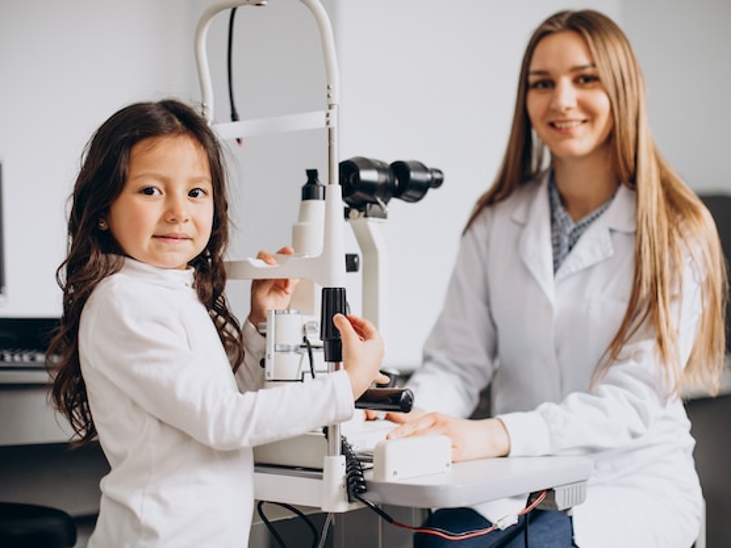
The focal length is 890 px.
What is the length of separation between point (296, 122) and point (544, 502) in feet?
1.89

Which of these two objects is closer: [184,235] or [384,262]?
[184,235]

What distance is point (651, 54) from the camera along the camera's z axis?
3221mm

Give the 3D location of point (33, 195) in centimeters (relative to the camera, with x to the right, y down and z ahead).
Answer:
(-94, -22, 254)

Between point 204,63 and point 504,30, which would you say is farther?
point 504,30

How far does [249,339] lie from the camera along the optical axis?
1.25 meters

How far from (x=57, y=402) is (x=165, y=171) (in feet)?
1.12

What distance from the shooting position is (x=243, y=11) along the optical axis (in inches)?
108

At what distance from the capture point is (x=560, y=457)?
1.22 m

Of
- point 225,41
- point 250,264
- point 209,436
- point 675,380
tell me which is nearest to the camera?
point 209,436

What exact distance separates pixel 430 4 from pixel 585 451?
1846 mm

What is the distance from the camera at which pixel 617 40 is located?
165cm

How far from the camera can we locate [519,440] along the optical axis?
1.29 meters

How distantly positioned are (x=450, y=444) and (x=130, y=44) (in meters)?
2.13

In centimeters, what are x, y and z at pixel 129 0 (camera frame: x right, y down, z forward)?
(-74, -86, 281)

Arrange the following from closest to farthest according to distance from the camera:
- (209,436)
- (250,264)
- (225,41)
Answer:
1. (209,436)
2. (250,264)
3. (225,41)

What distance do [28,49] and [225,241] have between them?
167cm

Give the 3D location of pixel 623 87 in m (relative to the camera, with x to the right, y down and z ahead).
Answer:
(0.48, -0.35, 1.64)

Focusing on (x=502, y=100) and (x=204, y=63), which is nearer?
(x=204, y=63)

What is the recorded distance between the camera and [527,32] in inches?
126

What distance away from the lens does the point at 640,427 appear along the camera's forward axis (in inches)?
56.5

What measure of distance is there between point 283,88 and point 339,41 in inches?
9.3

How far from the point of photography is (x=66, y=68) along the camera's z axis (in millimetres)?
2644
